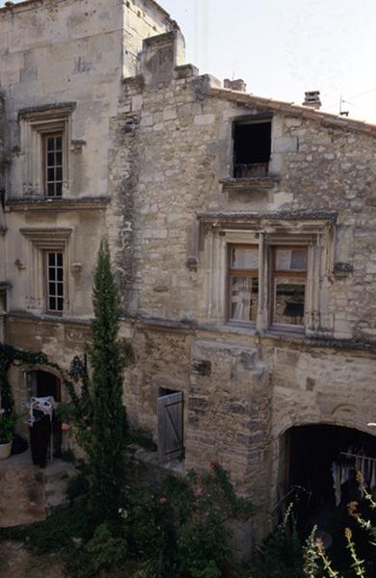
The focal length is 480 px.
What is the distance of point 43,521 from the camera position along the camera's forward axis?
33.7 feet

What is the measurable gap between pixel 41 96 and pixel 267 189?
660 centimetres

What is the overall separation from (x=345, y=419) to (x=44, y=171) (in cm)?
923

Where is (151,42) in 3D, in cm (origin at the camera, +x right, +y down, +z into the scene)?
(-77, -525, 1030)

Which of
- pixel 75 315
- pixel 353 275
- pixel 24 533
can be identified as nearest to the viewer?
pixel 353 275

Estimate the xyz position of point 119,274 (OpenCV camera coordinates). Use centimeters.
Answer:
(-159, -34, 1113)

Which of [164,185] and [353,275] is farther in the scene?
[164,185]

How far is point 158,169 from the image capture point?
10336mm

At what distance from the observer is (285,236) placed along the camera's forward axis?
29.2ft

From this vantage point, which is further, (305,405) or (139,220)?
(139,220)

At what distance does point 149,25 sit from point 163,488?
10705 millimetres

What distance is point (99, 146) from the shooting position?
11156 mm

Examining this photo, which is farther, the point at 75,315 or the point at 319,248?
the point at 75,315

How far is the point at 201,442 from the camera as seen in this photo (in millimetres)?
9414

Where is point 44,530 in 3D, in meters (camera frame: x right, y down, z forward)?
(-2.95, 4.98, 9.95)

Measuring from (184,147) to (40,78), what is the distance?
4.74 metres

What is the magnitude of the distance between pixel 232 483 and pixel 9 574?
4412 millimetres

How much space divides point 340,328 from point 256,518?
3.96 meters

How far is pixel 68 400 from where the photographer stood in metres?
12.3

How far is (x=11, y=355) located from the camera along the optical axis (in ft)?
42.7

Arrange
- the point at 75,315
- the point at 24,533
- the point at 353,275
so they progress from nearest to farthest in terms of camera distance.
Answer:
the point at 353,275 → the point at 24,533 → the point at 75,315

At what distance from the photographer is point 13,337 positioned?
13094 mm

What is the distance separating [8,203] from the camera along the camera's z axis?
12570mm
